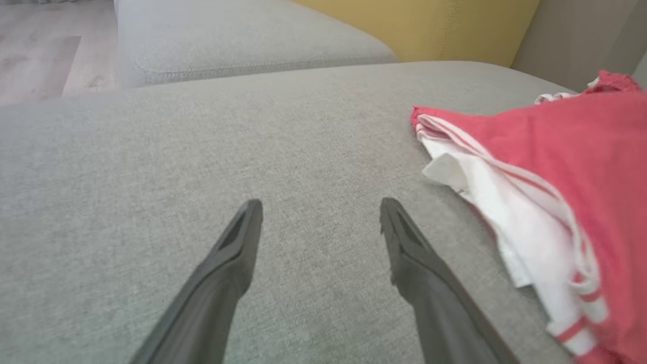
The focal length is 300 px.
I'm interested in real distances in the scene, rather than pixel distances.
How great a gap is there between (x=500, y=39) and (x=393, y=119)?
2.075 feet

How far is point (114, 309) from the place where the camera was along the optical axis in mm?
114

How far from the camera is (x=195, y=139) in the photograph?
0.692ft

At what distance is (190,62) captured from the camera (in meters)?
0.484

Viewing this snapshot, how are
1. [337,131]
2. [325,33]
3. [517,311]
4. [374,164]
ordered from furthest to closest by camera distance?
1. [325,33]
2. [337,131]
3. [374,164]
4. [517,311]

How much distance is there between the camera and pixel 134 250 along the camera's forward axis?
0.443 feet

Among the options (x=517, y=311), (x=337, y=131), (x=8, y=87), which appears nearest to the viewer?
(x=517, y=311)

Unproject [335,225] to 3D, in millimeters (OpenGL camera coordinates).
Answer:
(7, -24, -162)

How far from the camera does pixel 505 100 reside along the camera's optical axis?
0.356 metres

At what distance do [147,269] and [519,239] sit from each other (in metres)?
0.184

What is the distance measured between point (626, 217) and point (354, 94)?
0.231 m

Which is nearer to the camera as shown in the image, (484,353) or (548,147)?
(484,353)

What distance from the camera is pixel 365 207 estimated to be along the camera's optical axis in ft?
0.576

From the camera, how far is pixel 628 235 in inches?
6.06

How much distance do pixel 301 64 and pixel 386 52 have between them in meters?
0.238

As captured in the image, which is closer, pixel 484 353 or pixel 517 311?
pixel 484 353

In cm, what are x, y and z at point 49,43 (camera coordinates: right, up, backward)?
(-150.6, 76.3, -155.2)

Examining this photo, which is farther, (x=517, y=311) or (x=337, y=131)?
(x=337, y=131)

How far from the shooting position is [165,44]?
51.0 centimetres

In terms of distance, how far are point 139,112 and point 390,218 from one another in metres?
0.235

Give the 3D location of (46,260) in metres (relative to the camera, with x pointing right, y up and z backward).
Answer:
(-0.123, -0.035, -0.126)

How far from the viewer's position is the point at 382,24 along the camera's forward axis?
755 millimetres

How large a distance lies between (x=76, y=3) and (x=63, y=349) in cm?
353.5
